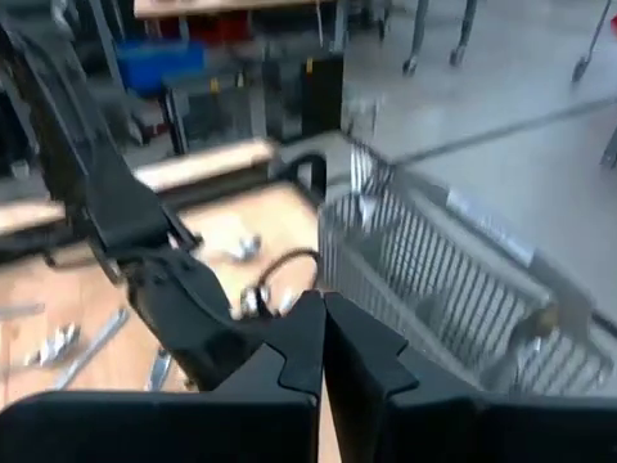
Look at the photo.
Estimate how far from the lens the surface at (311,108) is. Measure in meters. Approximately 2.70 m.
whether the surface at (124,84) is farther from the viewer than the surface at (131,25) No
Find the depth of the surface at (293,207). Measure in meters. 0.75 m or so.
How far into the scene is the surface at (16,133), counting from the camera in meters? Somewhere near 2.50 m.
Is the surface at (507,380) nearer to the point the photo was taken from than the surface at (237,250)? Yes
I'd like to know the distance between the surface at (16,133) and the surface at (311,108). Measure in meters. It's about 1.88 m.
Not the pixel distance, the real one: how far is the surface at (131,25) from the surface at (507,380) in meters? About 3.46 m, straight-line.
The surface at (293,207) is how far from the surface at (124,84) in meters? 2.29 m
